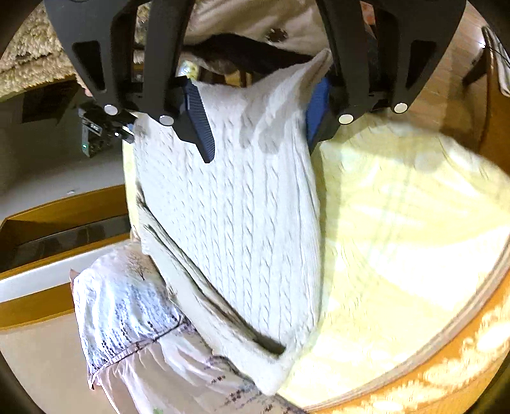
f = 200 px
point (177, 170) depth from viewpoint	0.25 meters
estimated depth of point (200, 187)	0.21 meters
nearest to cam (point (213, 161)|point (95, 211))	point (213, 161)
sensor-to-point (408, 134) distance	0.08 meters
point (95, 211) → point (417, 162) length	2.10 meters
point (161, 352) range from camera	0.33 meters
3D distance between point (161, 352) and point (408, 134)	0.54 meters
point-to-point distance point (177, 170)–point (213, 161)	0.09 meters
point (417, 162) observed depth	0.08 meters
